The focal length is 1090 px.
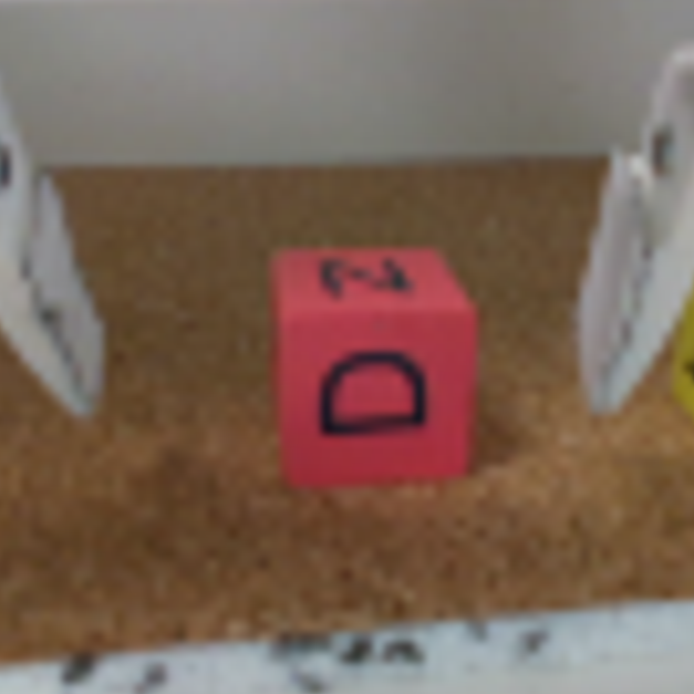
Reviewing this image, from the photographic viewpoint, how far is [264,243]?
13.47 inches

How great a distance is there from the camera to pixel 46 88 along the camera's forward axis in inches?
17.26

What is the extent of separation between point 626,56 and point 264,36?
0.156 meters

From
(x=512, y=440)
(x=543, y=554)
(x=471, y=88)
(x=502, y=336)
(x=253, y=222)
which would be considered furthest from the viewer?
(x=471, y=88)

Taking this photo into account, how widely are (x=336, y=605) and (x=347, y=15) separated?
331 millimetres

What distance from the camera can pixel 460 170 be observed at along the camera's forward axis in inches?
17.16

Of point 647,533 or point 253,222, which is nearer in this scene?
point 647,533

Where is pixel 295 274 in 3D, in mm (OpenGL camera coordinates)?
(-10, 14, -205)

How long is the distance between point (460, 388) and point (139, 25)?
0.295 meters

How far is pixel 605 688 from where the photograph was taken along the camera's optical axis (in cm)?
16.8

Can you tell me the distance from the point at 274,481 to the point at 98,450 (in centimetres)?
3.7

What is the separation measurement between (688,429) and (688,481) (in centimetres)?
2.2

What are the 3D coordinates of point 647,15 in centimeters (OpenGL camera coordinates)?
(12.8, 14.2, -46.5)

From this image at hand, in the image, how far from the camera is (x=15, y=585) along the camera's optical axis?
0.558 feet

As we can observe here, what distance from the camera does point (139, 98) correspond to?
445 millimetres

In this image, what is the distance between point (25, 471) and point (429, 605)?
84mm

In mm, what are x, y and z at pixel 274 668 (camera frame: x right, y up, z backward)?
(-11, -49, -166)

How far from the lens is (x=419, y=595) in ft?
0.550

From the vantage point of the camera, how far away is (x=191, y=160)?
1.482 feet

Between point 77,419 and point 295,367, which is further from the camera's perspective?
point 77,419

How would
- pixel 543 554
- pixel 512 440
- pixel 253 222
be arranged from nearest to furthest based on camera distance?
pixel 543 554
pixel 512 440
pixel 253 222

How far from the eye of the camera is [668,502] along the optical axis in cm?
19.4

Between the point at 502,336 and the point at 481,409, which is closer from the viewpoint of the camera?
the point at 481,409
